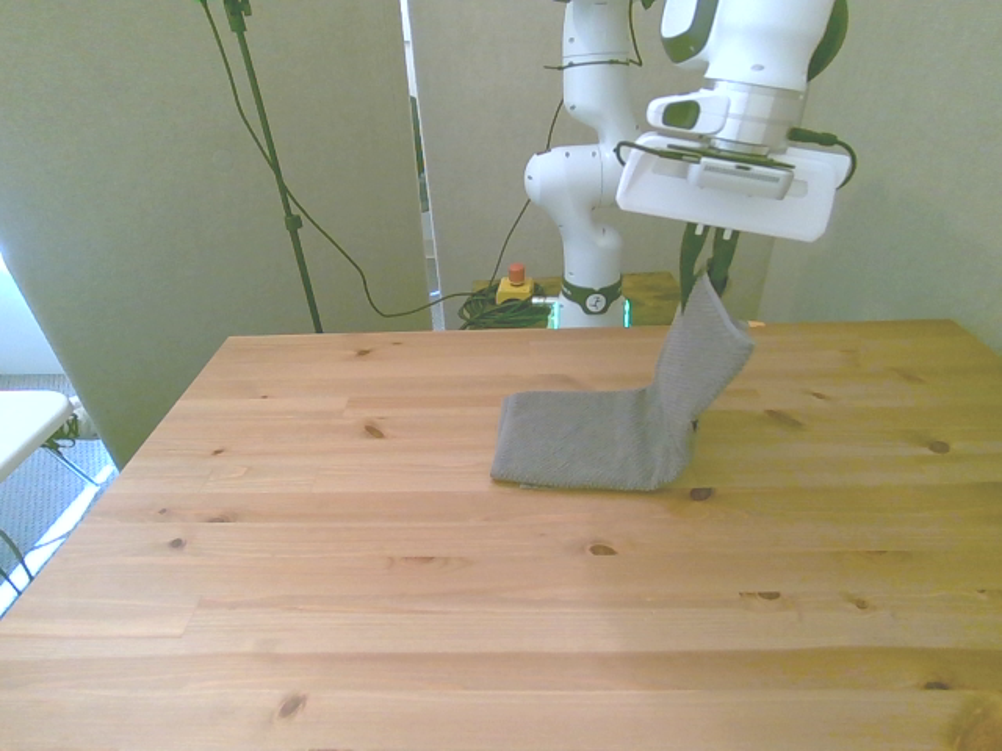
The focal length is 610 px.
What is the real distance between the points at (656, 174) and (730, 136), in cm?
7.3
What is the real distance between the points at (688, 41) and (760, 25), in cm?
8.0
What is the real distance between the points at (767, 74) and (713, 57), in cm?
5.5
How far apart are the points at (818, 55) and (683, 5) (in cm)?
14.5
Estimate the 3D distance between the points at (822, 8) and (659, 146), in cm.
15.8
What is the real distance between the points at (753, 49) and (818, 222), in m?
0.169
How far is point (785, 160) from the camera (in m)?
0.555
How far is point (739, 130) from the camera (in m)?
0.530
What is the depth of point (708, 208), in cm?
58.7
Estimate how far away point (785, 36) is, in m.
0.495
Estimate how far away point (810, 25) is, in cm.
49.4
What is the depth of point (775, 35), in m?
0.495
